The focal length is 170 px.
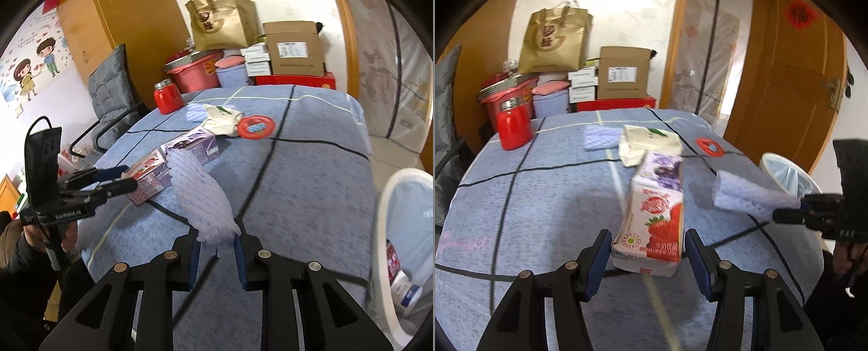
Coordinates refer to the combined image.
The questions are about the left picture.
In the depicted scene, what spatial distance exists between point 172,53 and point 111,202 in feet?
3.191

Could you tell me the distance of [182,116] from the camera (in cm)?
40.6

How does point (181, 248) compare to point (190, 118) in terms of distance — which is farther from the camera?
point (190, 118)

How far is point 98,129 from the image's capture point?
65.3 centimetres

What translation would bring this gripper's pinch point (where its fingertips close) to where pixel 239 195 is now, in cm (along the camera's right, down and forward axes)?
(2.6, -2.2, 5.2)

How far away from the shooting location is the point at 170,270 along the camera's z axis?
0.072 m

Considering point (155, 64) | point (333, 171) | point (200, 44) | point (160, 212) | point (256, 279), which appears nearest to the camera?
point (256, 279)

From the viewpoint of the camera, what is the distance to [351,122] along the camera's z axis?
0.705 feet

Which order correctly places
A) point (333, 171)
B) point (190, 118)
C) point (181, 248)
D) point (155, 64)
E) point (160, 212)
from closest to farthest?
1. point (181, 248)
2. point (333, 171)
3. point (160, 212)
4. point (190, 118)
5. point (155, 64)

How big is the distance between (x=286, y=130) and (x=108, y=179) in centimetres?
28.6

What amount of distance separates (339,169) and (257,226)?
0.120m

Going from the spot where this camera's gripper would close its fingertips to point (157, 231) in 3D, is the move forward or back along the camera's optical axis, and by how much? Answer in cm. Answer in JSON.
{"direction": "forward", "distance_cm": 4.6}

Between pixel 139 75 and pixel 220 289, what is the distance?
0.929 m

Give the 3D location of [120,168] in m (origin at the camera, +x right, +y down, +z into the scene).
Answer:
(-0.144, -0.021, 0.225)

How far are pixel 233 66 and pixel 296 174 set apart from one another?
30.93 inches

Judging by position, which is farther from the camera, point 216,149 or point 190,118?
point 190,118

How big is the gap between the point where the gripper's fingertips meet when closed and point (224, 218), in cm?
2.1

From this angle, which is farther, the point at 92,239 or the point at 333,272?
the point at 92,239

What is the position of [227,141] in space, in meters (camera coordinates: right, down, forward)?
(0.019, -0.066, 0.262)

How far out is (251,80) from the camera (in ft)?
2.448

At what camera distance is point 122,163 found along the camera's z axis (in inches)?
13.10

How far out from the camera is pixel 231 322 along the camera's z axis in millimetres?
93

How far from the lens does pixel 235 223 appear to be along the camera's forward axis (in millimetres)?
113

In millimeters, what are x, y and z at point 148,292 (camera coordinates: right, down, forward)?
(-27, 46, 53)

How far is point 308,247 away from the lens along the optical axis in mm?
116

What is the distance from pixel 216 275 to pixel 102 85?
2.760 ft

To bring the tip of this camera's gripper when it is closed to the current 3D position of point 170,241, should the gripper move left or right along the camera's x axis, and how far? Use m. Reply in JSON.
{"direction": "left", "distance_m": 0.047}
